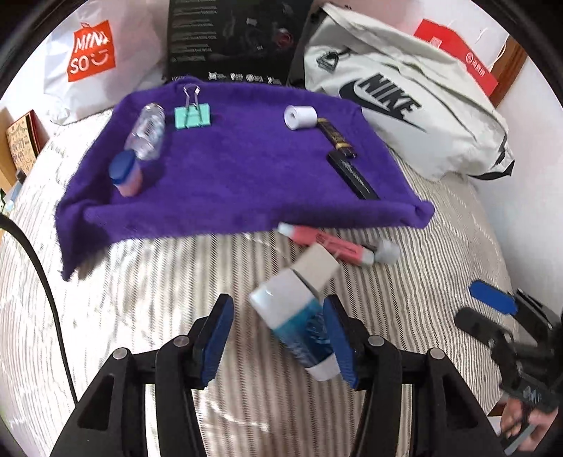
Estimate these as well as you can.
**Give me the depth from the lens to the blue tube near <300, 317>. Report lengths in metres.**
Depth: 0.120 metres.

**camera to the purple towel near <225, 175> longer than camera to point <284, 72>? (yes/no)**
no

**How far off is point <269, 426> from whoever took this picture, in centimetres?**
That's 10.4 centimetres.

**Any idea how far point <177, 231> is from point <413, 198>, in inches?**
Somewhere around 8.8 inches.

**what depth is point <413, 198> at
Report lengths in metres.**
That's 0.195 metres.

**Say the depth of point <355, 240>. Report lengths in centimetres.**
That's 19.9 centimetres.

